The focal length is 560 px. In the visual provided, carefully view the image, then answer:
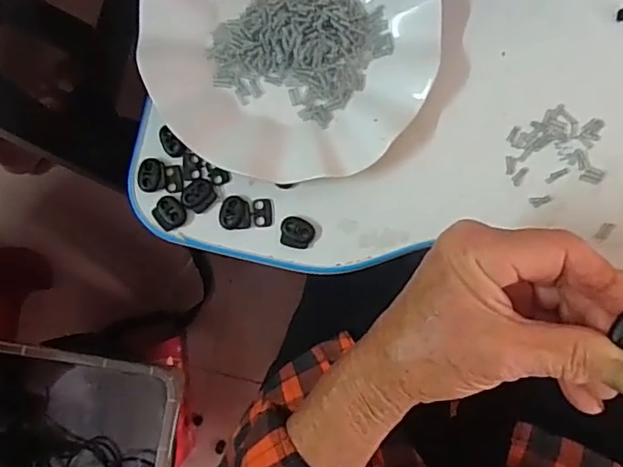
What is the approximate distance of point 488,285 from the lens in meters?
0.240

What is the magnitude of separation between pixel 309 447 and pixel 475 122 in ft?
0.721

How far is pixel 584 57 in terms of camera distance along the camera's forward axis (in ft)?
1.177

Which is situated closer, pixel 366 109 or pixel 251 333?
pixel 366 109

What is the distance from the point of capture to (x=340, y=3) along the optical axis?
1.172ft

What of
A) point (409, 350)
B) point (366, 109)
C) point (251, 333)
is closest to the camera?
point (409, 350)

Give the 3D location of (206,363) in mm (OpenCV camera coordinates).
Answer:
(-191, 236, 1008)

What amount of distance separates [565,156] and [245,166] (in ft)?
0.652

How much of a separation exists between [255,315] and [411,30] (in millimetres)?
763

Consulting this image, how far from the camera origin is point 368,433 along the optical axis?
0.936ft

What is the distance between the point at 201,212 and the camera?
35.3 centimetres

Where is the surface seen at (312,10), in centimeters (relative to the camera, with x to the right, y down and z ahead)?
(0.1, -13.9, 34.7)

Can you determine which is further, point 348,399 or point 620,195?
point 620,195

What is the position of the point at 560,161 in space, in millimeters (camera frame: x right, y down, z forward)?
(155, -45, 352)

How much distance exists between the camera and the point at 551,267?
0.767 feet

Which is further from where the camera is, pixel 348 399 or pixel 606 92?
pixel 606 92

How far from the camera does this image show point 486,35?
1.191 ft

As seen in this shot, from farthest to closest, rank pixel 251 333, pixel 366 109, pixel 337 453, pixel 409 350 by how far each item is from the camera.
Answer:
1. pixel 251 333
2. pixel 366 109
3. pixel 337 453
4. pixel 409 350

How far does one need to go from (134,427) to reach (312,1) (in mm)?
531

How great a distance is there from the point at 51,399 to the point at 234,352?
0.411m

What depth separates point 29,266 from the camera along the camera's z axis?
97.2cm

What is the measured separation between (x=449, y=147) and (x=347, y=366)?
159 mm

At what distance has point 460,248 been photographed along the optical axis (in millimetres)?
243
